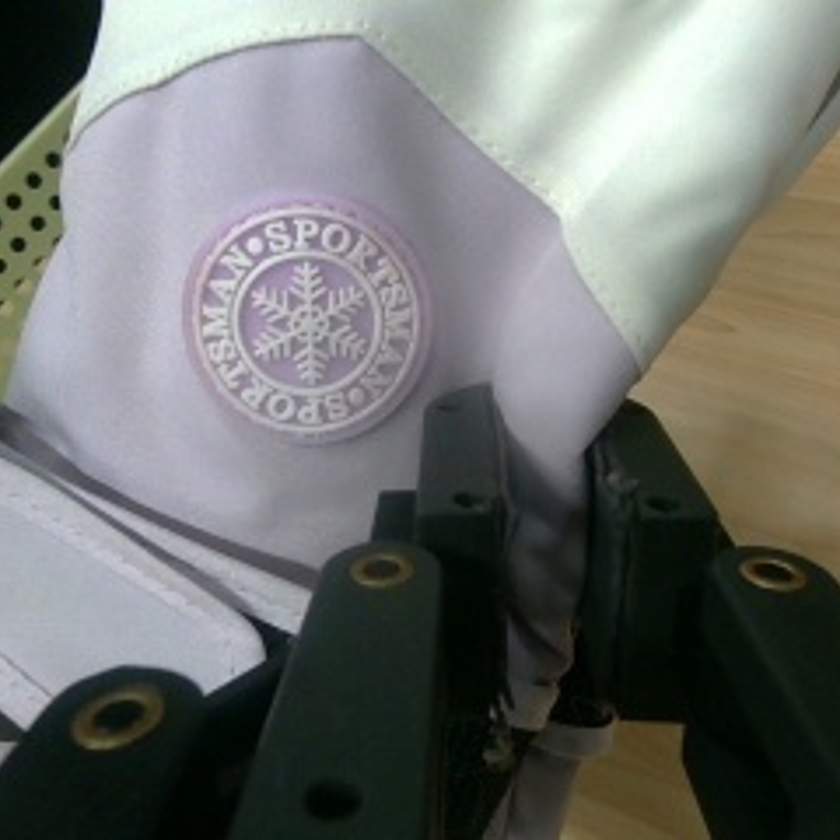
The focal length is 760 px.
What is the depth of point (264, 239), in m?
0.090
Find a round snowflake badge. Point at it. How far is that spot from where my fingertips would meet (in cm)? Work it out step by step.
Where the fingertips would meet: at (517, 463), depth ≈ 11.2 cm
Round snowflake badge: at (309, 320), depth ≈ 9.2 cm
Ahead = object depth - fingertip depth = 9.2 - 11.2 = -2.0 cm
Right of the fingertips ≈ -2.7 cm
Down from the fingertips ≈ -1.9 cm
Straight-line distance = √(ahead² + right² + down²) = √((-2.0)² + (-2.7)² + (-1.9)²) = 3.9 cm
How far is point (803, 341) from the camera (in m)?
0.274
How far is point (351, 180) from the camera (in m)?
0.090
